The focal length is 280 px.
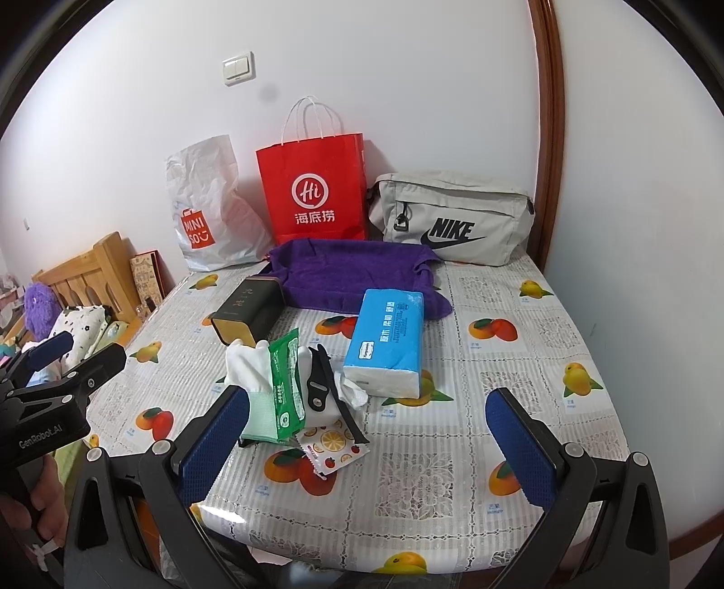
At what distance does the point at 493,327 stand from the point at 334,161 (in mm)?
459

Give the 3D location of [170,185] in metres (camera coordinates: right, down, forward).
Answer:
(-0.454, -0.280, 0.479)

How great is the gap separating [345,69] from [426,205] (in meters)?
0.412

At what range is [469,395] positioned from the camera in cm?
32.7

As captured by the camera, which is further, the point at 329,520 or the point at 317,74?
the point at 317,74

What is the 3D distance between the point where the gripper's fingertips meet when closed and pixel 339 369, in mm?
264

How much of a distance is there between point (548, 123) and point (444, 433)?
2.495 feet

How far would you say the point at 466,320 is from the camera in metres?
0.439

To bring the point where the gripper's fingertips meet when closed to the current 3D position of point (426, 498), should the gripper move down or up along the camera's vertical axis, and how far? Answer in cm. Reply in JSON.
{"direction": "down", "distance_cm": 15.5}

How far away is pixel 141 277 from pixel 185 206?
0.556 meters

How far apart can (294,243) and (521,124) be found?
2.252 ft

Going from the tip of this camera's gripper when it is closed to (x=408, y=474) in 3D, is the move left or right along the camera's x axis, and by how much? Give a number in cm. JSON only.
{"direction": "right", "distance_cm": 4.2}

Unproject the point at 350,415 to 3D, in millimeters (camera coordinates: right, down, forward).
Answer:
(-20, 122, 301)

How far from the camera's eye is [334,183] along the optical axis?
571 millimetres

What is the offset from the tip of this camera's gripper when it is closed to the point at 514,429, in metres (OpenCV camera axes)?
(0.050, 0.006, -0.048)

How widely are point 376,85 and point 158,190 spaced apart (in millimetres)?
751

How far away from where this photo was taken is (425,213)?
555mm

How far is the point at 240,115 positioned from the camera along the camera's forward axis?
0.560 metres

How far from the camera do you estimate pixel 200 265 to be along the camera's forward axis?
0.638m

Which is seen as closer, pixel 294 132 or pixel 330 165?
pixel 330 165

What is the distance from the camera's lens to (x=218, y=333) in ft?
1.367

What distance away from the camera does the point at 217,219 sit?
21.13 inches

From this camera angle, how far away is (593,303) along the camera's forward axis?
499 mm

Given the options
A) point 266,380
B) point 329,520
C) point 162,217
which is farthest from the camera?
point 162,217

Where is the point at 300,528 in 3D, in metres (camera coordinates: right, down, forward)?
(-0.067, 0.220, 0.209)

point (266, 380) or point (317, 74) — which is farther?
point (317, 74)

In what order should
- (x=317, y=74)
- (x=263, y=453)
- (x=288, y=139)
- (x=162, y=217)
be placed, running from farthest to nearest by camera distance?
(x=162, y=217) > (x=288, y=139) > (x=317, y=74) > (x=263, y=453)
